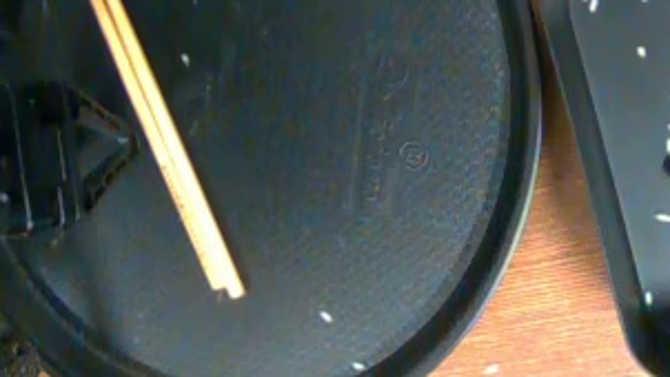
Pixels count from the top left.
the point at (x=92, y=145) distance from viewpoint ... 0.35 m
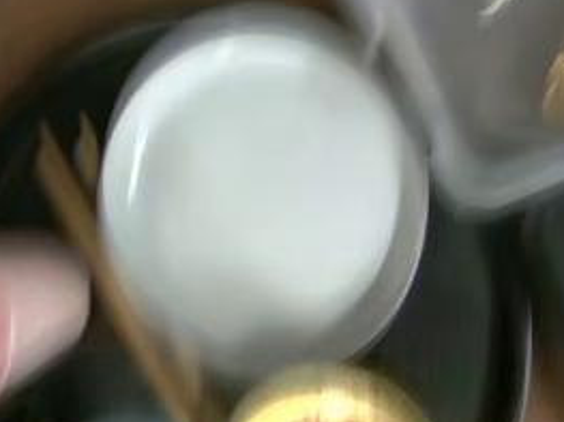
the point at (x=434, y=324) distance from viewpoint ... 0.37 m
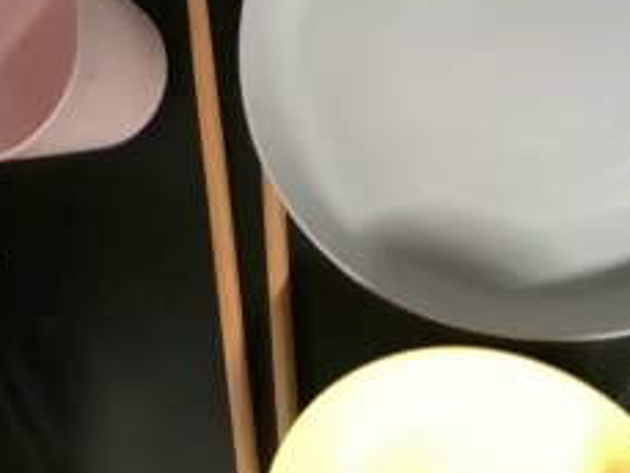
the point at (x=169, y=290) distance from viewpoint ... 0.34 m
